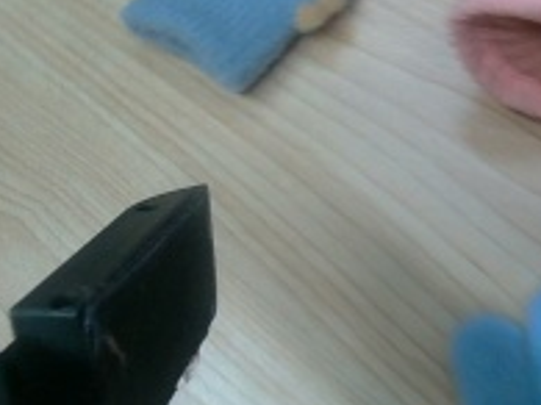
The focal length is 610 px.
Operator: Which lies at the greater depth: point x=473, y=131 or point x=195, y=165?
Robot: point x=195, y=165
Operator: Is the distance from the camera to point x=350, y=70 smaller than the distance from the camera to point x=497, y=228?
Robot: No.
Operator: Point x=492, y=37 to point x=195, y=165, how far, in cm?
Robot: 9.9
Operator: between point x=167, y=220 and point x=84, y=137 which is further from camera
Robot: point x=84, y=137
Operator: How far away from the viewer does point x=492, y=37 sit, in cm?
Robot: 15.1
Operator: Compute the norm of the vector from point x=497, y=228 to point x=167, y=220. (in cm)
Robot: 10.5
